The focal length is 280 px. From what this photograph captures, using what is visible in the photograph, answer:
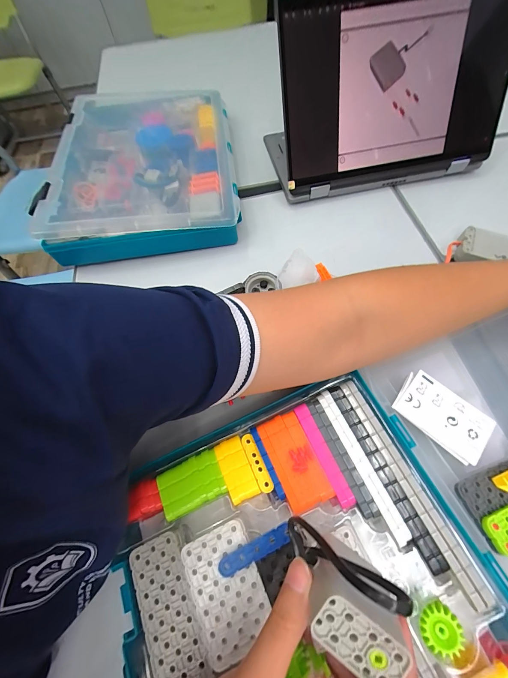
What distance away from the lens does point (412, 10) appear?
0.293 meters

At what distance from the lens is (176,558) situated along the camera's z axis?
21.5cm

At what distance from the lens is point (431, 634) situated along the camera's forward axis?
0.615 ft

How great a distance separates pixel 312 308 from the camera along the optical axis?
0.676ft

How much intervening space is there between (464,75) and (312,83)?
18.9 centimetres

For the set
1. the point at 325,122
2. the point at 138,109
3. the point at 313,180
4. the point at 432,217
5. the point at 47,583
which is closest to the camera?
the point at 47,583

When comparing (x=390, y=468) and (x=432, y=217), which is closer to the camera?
(x=390, y=468)

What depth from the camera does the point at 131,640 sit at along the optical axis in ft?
0.648

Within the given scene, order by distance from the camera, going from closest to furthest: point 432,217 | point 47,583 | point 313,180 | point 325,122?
1. point 47,583
2. point 325,122
3. point 313,180
4. point 432,217

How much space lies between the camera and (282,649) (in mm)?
141

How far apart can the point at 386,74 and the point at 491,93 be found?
0.143 metres

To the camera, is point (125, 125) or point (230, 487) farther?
point (125, 125)

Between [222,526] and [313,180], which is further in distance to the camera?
[313,180]

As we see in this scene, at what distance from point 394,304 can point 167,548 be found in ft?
0.869

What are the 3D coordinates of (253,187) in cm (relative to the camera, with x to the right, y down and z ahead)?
(-0.1, -24.3, 44.4)

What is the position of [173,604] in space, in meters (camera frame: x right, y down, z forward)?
(-0.059, 0.195, 0.204)

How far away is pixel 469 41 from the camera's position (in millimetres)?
314

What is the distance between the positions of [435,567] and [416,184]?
0.462 m

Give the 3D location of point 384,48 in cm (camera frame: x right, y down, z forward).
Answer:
(14.5, -32.4, 30.9)

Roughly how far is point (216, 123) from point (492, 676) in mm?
670

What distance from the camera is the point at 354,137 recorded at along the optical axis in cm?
36.0

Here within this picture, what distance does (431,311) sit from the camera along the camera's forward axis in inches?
9.14

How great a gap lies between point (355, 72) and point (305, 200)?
0.468 ft
